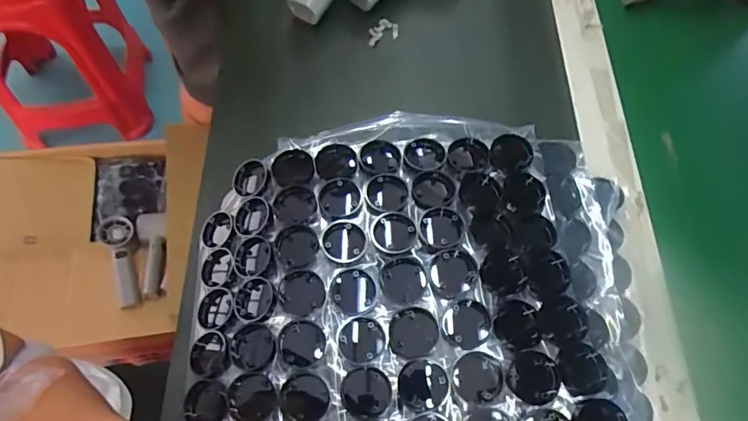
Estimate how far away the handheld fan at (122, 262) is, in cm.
80.2
